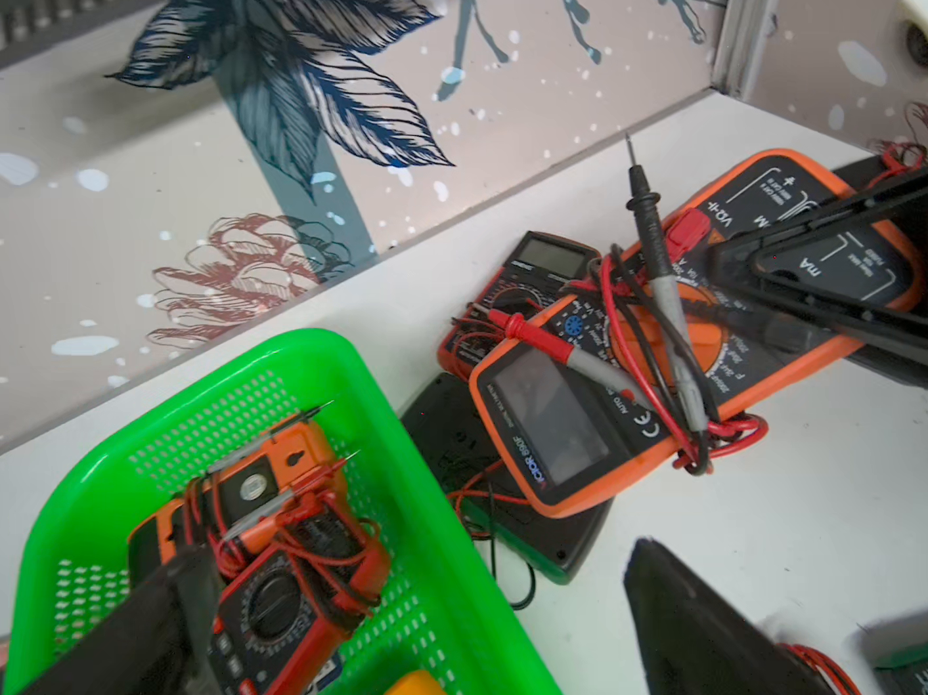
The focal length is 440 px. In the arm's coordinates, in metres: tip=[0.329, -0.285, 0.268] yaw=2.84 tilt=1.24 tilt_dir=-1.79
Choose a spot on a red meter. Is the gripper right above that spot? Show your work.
Red meter: at (290, 600)
Where the gripper would land: (499, 672)
Error right in the image ≈ -0.133 m
Error up in the image ≈ 0.041 m
Image right, in the arm's axes = (cos(yaw), sin(yaw)) = (cos(2.84), sin(2.84)) = (-0.955, 0.297)
Image up, in the arm's axes = (-sin(yaw), cos(yaw)) = (-0.297, -0.955)
Move = error right × image right + error up × image up = -0.133 × (-0.955, 0.297) + 0.041 × (-0.297, -0.955) = (0.115, -0.079) m
New position = tip + move = (0.329, -0.285) + (0.115, -0.079) = (0.444, -0.364) m
Distance to move = √(0.115² + (-0.079)²) = 0.140 m
Lined up (within 0.02 m)? 0.140 ≥ 0.02, so no
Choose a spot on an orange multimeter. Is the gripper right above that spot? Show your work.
Orange multimeter: at (584, 403)
Where the gripper would land: (499, 672)
Error right in the image ≈ 0.057 m
Error up in the image ≈ 0.080 m
Image right, in the arm's axes = (cos(yaw), sin(yaw)) = (cos(2.84), sin(2.84)) = (-0.955, 0.297)
Image up, in the arm's axes = (-sin(yaw), cos(yaw)) = (-0.297, -0.955)
Move = error right × image right + error up × image up = 0.057 × (-0.955, 0.297) + 0.080 × (-0.297, -0.955) = (-0.078, -0.059) m
New position = tip + move = (0.329, -0.285) + (-0.078, -0.059) = (0.251, -0.344) m
Distance to move = √((-0.078)² + (-0.059)²) = 0.098 m
Lined up (within 0.02 m)? 0.098 ≥ 0.02, so no
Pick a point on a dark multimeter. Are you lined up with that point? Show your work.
Dark multimeter: at (454, 429)
Where the gripper would land: (499, 672)
Error right in the image ≈ -0.023 m
Error up in the image ≈ 0.154 m
Image right, in the arm's axes = (cos(yaw), sin(yaw)) = (cos(2.84), sin(2.84)) = (-0.955, 0.297)
Image up, in the arm's axes = (-sin(yaw), cos(yaw)) = (-0.297, -0.955)
Move = error right × image right + error up × image up = -0.023 × (-0.955, 0.297) + 0.154 × (-0.297, -0.955) = (-0.024, -0.154) m
New position = tip + move = (0.329, -0.285) + (-0.024, -0.154) = (0.305, -0.439) m
Distance to move = √((-0.024)² + (-0.154)²) = 0.156 m
Lined up (within 0.02 m)? 0.156 ≥ 0.02, so no
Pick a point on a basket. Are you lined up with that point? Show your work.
Basket: at (318, 342)
Where the gripper would land: (499, 672)
Error right in the image ≈ -0.124 m
Error up in the image ≈ 0.207 m
Image right, in the arm's axes = (cos(yaw), sin(yaw)) = (cos(2.84), sin(2.84)) = (-0.955, 0.297)
Image up, in the arm's axes = (-sin(yaw), cos(yaw)) = (-0.297, -0.955)
Move = error right × image right + error up × image up = -0.124 × (-0.955, 0.297) + 0.207 × (-0.297, -0.955) = (0.057, -0.235) m
New position = tip + move = (0.329, -0.285) + (0.057, -0.235) = (0.386, -0.520) m
Distance to move = √(0.057² + (-0.235)²) = 0.242 m
Lined up (within 0.02 m)? 0.242 ≥ 0.02, so no
